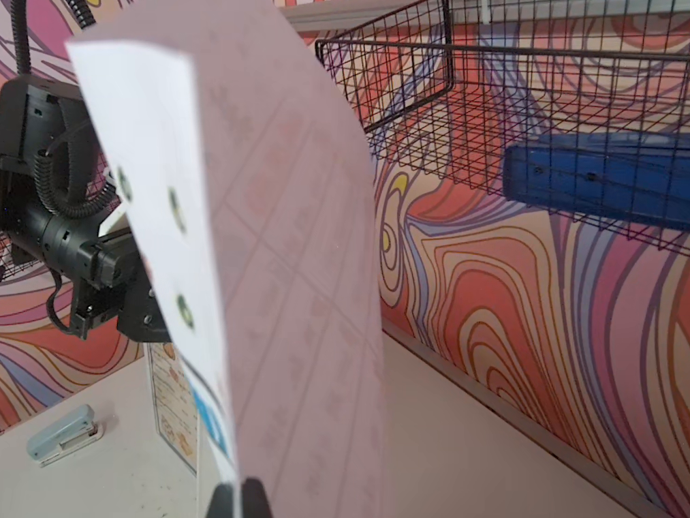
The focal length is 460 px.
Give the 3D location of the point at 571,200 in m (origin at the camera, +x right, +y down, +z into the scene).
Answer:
(0.122, -0.032, 0.292)

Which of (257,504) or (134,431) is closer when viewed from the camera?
(257,504)

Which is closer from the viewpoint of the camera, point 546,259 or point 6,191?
point 6,191

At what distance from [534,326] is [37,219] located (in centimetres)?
54.9

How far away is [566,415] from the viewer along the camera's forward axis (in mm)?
620

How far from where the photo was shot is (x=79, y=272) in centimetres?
28.0

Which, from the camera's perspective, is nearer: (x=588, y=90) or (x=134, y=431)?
(x=588, y=90)

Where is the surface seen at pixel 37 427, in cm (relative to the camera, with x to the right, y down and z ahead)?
(-50.4, 26.0, 66.9)

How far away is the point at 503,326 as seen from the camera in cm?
64.7

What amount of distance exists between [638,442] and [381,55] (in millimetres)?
493

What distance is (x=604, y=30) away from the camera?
0.425 m

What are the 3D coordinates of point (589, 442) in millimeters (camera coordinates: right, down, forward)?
(269, 195, 608)

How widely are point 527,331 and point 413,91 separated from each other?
12.15 inches

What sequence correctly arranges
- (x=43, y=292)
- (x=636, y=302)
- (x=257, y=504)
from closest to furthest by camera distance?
1. (x=257, y=504)
2. (x=636, y=302)
3. (x=43, y=292)

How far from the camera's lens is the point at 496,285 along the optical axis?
632mm

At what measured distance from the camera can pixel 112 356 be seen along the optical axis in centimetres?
82.8

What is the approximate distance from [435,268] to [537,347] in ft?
0.514

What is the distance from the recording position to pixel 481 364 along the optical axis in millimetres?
701

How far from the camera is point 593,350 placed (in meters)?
0.562

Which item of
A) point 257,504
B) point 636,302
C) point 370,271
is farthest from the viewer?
point 636,302

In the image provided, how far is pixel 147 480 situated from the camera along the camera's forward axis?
0.583 m

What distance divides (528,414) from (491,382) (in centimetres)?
5.5

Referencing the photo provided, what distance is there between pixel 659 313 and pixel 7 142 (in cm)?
57.2
